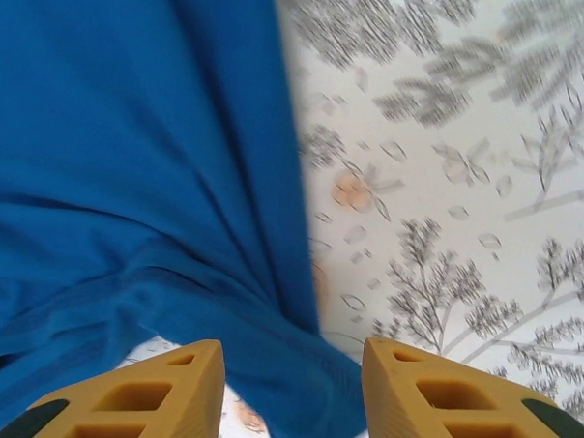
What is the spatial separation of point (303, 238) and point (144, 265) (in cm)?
6.7

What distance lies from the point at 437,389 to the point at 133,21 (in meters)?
0.178

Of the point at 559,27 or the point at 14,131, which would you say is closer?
the point at 559,27

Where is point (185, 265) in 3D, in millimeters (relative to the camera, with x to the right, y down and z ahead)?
(-44, 19, 157)

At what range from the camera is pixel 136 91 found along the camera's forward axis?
6.76 inches

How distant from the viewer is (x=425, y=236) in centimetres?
14.8

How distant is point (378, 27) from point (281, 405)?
0.151 meters

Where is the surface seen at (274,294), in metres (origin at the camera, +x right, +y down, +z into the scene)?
(-0.007, 0.031, 0.159)

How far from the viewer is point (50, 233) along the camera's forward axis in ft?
0.608

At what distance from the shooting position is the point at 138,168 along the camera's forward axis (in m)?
0.173

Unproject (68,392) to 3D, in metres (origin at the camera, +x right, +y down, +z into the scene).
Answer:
(-0.040, 0.031, 0.067)

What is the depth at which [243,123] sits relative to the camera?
16.1cm

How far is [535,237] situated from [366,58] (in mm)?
93

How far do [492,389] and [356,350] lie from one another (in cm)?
9.4

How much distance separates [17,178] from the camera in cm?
19.0

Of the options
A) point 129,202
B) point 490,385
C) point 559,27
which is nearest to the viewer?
point 490,385

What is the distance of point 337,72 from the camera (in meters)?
0.157

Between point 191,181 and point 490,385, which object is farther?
point 191,181

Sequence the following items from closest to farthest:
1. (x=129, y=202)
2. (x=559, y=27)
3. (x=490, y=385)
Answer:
(x=490, y=385) < (x=559, y=27) < (x=129, y=202)

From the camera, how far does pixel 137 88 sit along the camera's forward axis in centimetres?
17.1

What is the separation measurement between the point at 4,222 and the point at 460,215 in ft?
0.706

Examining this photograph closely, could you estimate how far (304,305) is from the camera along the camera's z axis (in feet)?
0.520

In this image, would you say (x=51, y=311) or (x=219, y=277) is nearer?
(x=219, y=277)
